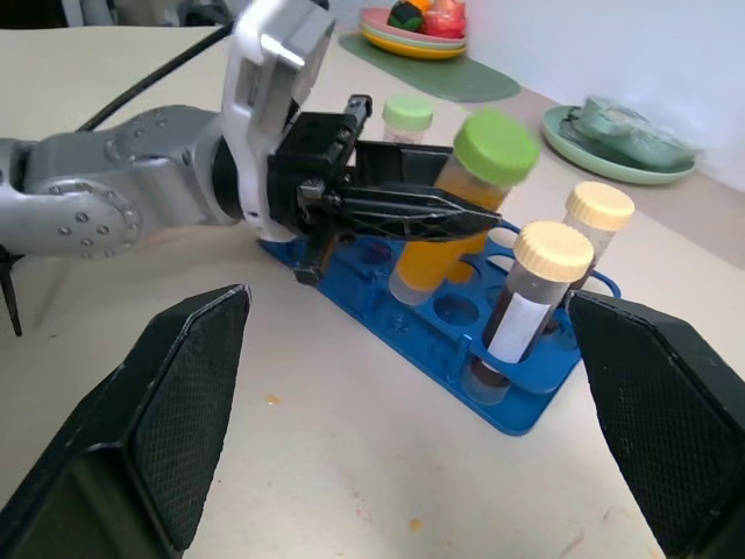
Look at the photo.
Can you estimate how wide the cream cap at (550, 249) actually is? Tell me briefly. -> Probably around 1.3 inches.
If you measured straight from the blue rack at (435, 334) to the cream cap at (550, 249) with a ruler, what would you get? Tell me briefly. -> roughly 3.8 inches
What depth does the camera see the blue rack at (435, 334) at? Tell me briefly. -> It's 10.9 inches away.
